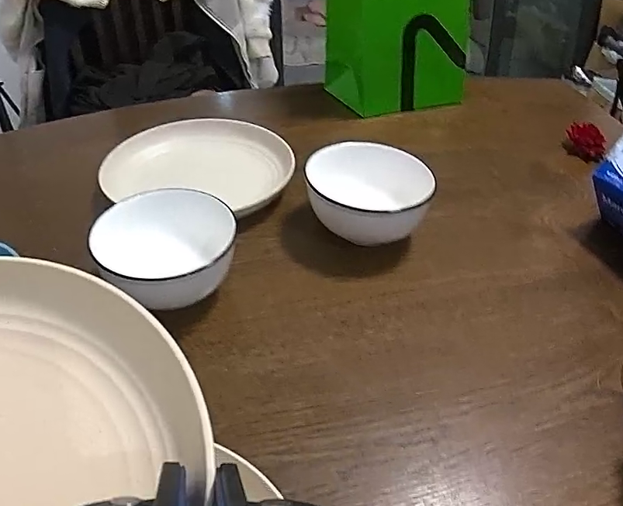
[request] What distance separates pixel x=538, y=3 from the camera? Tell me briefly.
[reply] From the lens, pixel x=538, y=3 is about 2.541m away.
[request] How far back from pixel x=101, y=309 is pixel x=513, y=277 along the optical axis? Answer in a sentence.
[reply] The camera's distance to pixel x=513, y=277 is greater than its distance to pixel x=101, y=309 by 0.336m.
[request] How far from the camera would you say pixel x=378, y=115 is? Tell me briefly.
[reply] The scene depth at pixel x=378, y=115 is 0.760m.
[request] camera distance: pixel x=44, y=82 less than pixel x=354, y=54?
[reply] Nope
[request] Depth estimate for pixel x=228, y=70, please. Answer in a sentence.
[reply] Relative to the camera, pixel x=228, y=70 sits at a depth of 1.501m.
